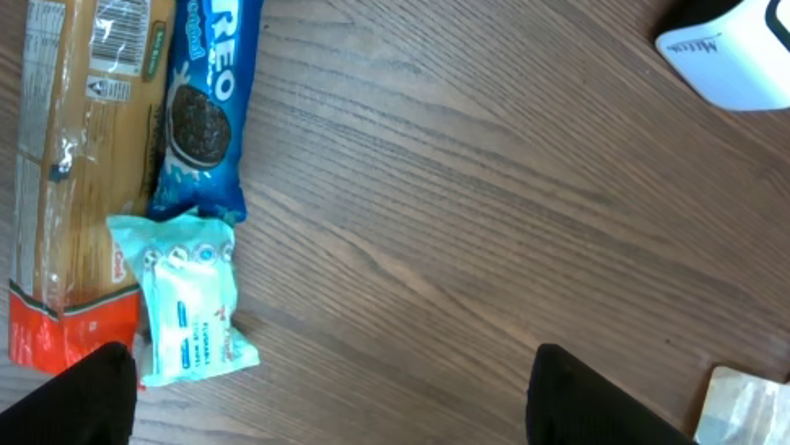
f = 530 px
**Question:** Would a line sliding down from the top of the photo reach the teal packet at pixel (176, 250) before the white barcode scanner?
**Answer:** no

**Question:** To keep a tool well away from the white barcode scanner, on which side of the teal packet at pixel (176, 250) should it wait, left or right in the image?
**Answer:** left

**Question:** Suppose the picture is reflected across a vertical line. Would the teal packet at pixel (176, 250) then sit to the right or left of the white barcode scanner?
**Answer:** right

